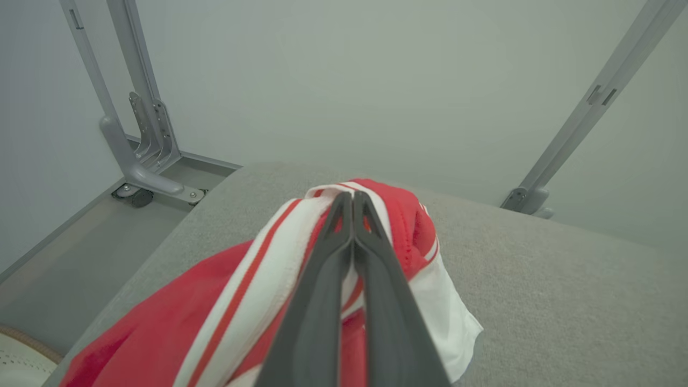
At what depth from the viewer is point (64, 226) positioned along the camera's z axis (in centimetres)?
55.6

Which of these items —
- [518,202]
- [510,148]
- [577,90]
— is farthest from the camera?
[518,202]

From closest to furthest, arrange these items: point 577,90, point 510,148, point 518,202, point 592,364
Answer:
point 592,364, point 577,90, point 510,148, point 518,202

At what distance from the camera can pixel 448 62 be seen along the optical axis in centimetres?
50.7

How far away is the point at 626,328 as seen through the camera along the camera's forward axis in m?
0.24

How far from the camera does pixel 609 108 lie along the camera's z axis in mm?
495

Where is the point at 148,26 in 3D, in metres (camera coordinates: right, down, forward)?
(-0.456, -0.369, 0.589)

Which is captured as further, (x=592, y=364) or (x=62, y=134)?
(x=62, y=134)

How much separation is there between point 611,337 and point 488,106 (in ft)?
1.43

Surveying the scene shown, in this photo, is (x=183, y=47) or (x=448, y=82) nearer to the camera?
(x=448, y=82)

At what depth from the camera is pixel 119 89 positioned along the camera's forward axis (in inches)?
24.77

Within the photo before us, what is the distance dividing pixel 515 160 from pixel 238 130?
0.70m

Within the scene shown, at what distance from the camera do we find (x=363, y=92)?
57.6 centimetres

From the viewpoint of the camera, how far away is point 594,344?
0.738 ft

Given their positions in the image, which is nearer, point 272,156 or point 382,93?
point 382,93

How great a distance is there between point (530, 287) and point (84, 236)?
3.045ft

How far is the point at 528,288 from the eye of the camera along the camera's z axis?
26.4 cm

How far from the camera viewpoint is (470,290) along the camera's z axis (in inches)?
9.90

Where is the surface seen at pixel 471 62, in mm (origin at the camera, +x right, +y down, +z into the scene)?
(244, -235, 497)

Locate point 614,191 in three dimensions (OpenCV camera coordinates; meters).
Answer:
(0.636, 0.015, 0.590)

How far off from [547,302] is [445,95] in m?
0.42

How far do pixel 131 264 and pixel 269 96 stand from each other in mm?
514

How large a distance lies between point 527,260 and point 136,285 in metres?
0.40
